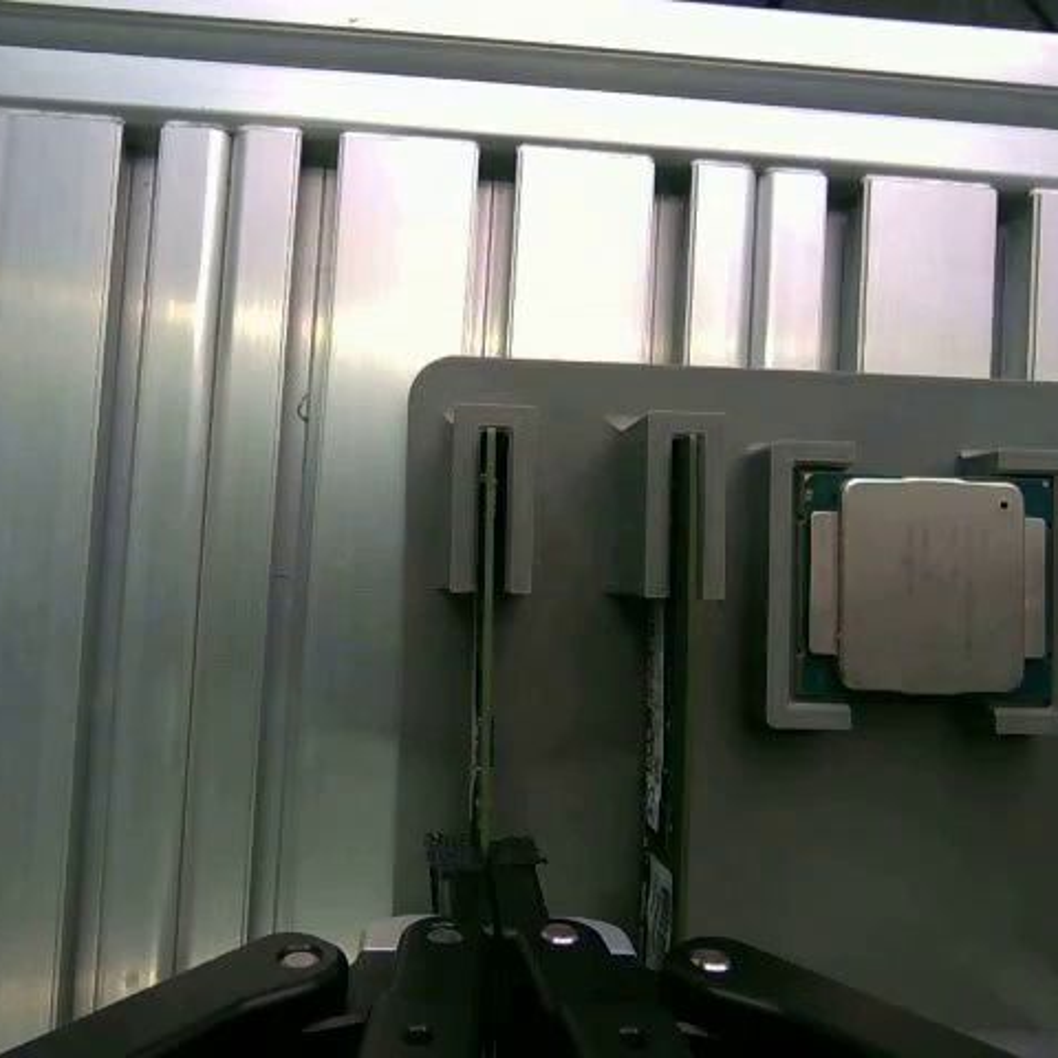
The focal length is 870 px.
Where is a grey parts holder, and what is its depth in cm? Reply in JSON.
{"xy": [931, 858], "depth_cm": 18.1}
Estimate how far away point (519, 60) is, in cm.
19.6
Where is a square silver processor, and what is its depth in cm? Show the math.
Pixel: (931, 545)
Edges: (932, 479), (932, 693)
Span in the image = 693 − 479 = 214 px
Real span ≈ 4.2 cm
Distance from the camera = focal length × real span ÷ span in the image = 870 × 4.2 ÷ 214 = 17.1 cm
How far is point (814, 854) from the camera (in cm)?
18.0
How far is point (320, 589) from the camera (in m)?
0.187
